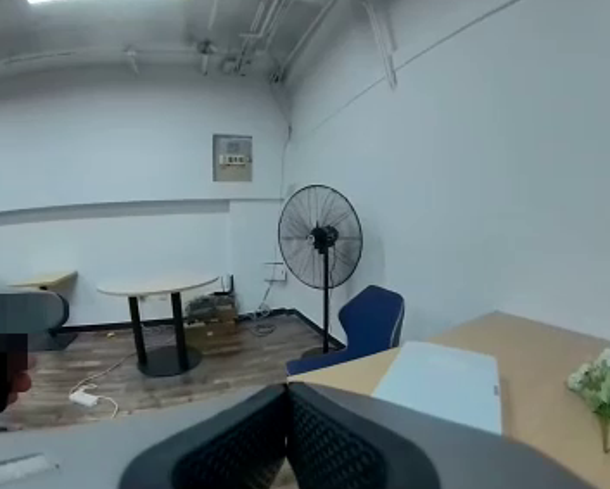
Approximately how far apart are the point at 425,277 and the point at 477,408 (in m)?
1.085

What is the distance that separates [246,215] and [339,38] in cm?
202.0

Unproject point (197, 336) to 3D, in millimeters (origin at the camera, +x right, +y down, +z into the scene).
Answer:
(-1067, 916, 2401)

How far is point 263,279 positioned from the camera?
3.087 meters

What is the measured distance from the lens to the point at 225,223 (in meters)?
2.895

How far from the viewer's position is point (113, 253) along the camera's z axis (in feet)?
7.881

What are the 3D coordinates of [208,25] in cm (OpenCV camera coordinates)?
(-89.5, -212.4, 200.4)

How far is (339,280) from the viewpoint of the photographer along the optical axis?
198.9cm

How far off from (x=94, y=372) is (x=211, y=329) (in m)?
1.168

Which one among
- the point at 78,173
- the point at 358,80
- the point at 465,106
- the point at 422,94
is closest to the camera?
the point at 465,106

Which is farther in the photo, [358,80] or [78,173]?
[78,173]

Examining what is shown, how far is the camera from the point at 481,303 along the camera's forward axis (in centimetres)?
107.8

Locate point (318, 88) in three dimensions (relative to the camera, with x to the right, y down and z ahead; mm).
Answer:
(146, -1508, 2343)

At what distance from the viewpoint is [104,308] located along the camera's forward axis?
2.382 m

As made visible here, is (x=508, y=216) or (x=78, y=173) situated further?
(x=78, y=173)

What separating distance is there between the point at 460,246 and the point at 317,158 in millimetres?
1665

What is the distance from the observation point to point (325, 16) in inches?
76.55

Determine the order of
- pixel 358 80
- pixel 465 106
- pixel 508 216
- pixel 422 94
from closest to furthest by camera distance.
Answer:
pixel 508 216 → pixel 465 106 → pixel 422 94 → pixel 358 80

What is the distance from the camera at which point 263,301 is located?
3.100m

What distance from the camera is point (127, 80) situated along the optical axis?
2.258 metres

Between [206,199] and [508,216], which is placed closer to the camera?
[508,216]

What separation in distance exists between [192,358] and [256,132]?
2.505 m

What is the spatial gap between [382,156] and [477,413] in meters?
1.584
